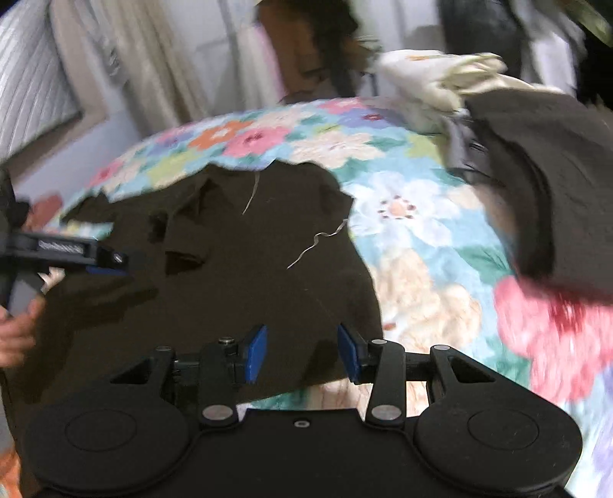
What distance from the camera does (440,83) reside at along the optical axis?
365 millimetres

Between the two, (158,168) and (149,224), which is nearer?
(149,224)

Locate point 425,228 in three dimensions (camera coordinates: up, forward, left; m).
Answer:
(0.041, 0.278, -0.131)

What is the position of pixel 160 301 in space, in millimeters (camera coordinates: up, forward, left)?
(-36, 274, 147)

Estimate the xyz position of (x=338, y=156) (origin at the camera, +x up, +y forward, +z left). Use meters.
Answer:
(0.176, 0.427, -0.060)

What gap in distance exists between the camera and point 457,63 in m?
0.34

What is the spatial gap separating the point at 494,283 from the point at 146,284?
361 mm

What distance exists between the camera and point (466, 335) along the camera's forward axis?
0.19m

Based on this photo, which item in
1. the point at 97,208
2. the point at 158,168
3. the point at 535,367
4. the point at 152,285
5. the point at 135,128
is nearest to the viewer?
the point at 535,367

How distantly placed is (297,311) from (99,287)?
27.9cm

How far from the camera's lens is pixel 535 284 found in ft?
0.65

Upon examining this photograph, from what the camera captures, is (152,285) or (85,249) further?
(152,285)

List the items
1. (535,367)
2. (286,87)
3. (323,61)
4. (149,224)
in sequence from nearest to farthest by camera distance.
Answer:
(535,367), (149,224), (323,61), (286,87)

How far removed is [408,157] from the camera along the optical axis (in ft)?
1.27

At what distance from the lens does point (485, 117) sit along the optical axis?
0.29 meters

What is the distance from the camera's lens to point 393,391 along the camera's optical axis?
0.214 ft

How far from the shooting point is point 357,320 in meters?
0.21

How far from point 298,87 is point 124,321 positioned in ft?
3.30

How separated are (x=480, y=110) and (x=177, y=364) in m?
0.45

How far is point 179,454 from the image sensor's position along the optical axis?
42 mm

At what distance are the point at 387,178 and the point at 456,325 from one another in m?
0.23

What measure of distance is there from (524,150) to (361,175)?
0.22m

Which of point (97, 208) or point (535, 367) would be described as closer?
point (535, 367)
